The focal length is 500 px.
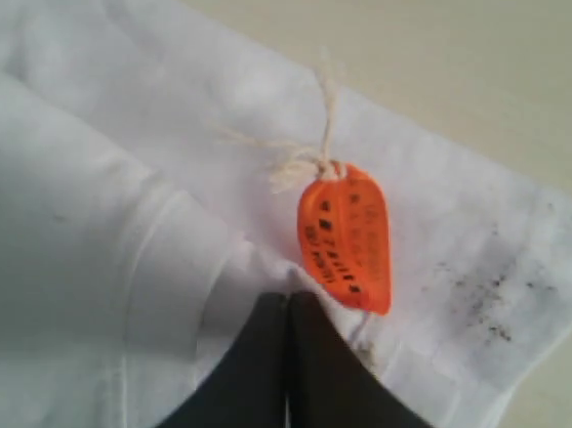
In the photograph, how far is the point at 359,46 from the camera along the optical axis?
14.7 cm

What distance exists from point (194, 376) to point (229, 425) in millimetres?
67

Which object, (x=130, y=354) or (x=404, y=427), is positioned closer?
(x=404, y=427)

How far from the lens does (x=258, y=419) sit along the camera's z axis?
70 mm

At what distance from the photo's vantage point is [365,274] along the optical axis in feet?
0.392

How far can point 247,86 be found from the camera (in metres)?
0.145

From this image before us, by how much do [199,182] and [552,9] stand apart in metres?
0.113

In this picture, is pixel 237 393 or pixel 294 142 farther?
pixel 294 142

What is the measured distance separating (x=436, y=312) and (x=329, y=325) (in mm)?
46

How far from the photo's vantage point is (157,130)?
145 mm

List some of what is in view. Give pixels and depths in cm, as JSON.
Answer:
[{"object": "orange tag", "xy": [344, 234], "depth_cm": 11.6}]

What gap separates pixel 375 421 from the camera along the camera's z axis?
69mm

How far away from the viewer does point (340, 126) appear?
5.71 inches

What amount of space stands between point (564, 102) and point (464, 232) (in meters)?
0.047

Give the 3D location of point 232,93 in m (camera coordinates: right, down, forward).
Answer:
(-0.016, -0.035, 0.144)

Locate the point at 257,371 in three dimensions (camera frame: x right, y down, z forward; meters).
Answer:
(-0.005, 0.025, 0.084)

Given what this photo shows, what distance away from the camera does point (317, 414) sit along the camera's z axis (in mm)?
71
